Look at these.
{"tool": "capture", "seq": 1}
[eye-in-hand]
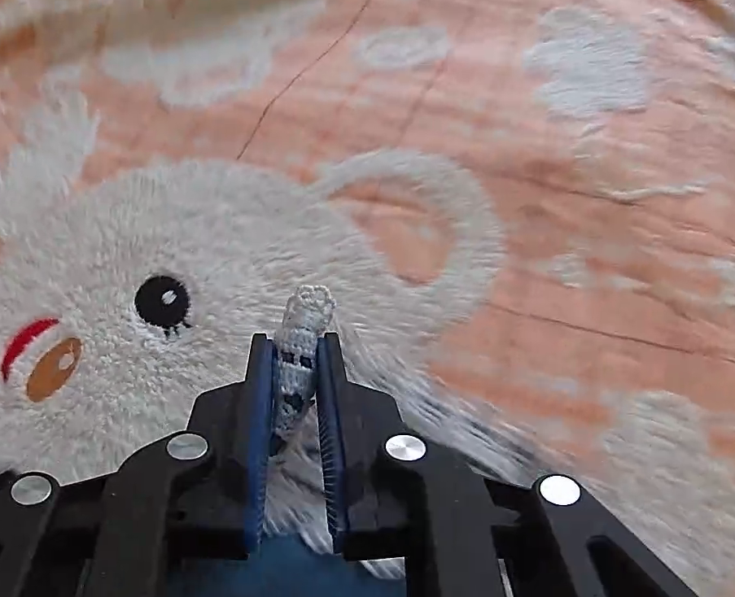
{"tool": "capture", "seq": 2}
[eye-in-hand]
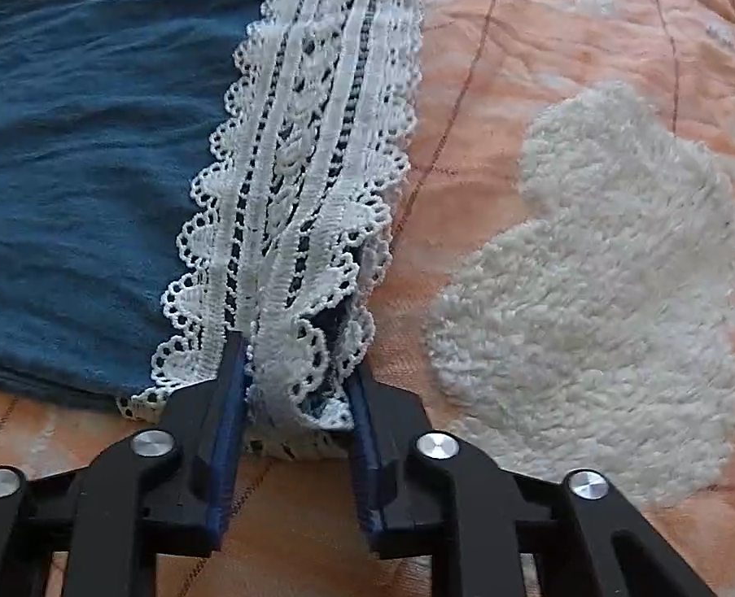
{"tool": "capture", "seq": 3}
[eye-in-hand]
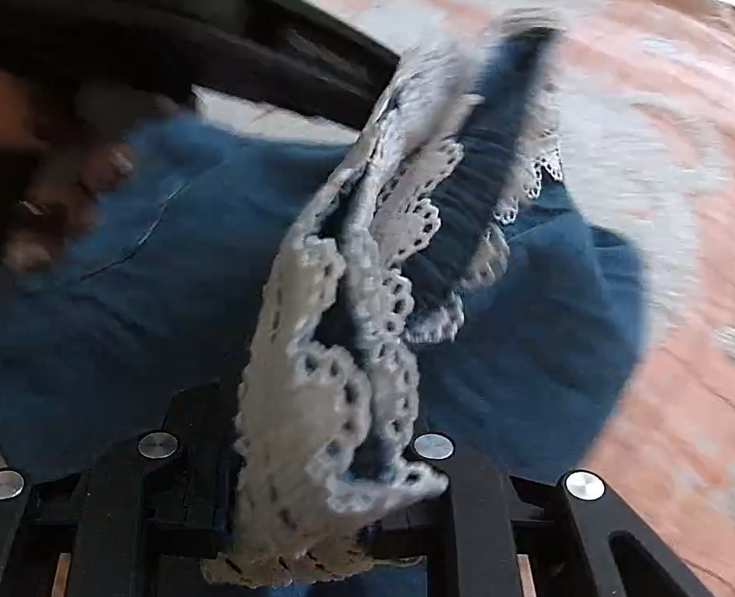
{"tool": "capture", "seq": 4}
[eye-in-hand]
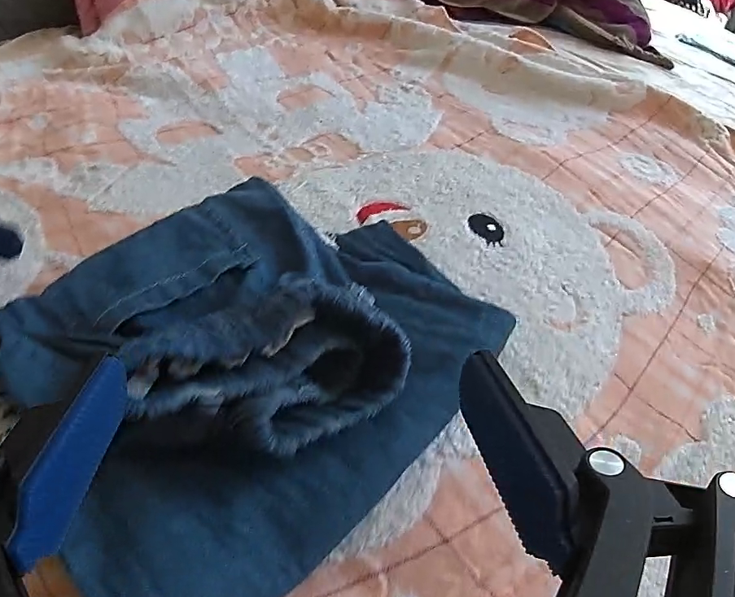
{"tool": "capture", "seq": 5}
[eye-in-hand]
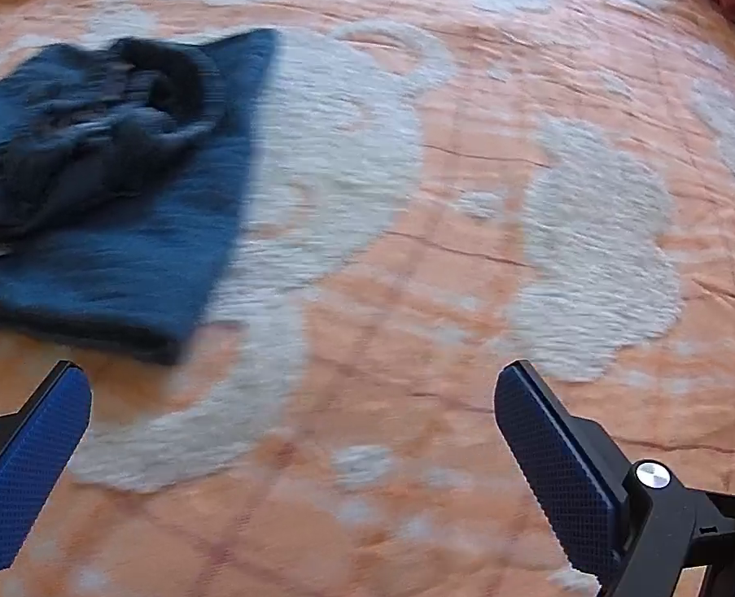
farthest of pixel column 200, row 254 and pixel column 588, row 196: Pixel column 588, row 196
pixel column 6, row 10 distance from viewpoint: 41.7 cm
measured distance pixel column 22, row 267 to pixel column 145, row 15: 33.9 cm
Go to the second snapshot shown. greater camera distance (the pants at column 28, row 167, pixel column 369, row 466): The pants at column 28, row 167
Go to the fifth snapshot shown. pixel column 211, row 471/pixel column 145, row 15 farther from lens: Pixel column 145, row 15
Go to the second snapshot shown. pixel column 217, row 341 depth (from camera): 12.2 cm
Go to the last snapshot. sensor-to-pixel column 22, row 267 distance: 16.7 cm
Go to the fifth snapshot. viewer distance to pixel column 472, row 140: 27.2 cm
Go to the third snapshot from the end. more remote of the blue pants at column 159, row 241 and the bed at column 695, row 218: The bed
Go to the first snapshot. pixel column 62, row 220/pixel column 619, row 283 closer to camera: Pixel column 619, row 283
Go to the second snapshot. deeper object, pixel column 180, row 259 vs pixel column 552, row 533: Pixel column 180, row 259
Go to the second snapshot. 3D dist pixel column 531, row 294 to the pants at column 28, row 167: 18.5 cm
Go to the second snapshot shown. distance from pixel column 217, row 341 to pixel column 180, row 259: 3.0 cm
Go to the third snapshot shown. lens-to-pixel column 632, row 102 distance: 30.8 cm
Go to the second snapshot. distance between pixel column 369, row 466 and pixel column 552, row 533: 3.3 cm
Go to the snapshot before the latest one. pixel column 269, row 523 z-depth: 18.2 cm
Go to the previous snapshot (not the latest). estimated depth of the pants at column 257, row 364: 18.7 cm
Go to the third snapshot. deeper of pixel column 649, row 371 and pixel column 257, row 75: Pixel column 649, row 371
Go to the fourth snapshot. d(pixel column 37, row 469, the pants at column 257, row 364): 12.0 cm
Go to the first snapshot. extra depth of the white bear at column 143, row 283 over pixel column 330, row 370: 11.3 cm
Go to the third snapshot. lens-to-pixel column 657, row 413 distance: 17.2 cm
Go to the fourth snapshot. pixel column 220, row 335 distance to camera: 18.4 cm
